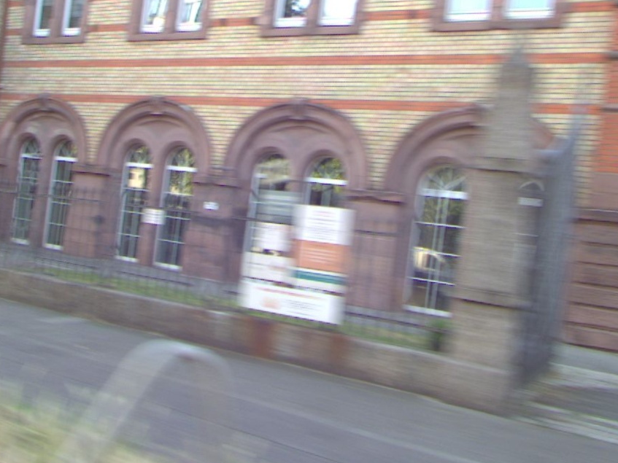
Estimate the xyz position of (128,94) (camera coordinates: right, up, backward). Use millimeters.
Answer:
(-4028, 2923, -15755)

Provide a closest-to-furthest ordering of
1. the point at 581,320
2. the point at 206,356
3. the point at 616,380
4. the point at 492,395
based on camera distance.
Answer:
the point at 492,395 < the point at 206,356 < the point at 616,380 < the point at 581,320

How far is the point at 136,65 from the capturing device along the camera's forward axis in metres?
15.7

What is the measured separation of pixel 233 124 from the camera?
1447 centimetres

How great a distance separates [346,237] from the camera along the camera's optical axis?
6.71 meters

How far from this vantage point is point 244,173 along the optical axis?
569 inches

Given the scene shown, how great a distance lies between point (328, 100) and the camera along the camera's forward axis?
44.5 ft

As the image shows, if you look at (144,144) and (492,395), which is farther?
(144,144)

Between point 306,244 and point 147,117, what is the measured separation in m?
9.69

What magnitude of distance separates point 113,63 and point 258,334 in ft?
35.6

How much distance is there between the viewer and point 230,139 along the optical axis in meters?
14.4

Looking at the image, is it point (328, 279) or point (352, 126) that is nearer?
point (328, 279)

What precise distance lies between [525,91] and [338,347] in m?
2.66

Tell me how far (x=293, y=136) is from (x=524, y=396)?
27.3 feet

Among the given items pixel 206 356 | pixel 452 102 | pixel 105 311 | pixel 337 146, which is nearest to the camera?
pixel 206 356

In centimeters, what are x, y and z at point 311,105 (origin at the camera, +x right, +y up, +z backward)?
(2, 229, -1368)

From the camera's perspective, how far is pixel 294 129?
14.0 meters

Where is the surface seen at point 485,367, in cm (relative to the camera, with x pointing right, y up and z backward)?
(142, -107, -597)

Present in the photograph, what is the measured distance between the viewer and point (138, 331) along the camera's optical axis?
7.67m

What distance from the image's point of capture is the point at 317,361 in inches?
265

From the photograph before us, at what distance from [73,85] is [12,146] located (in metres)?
2.46

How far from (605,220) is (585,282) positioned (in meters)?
0.93

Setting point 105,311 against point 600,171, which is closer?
point 105,311
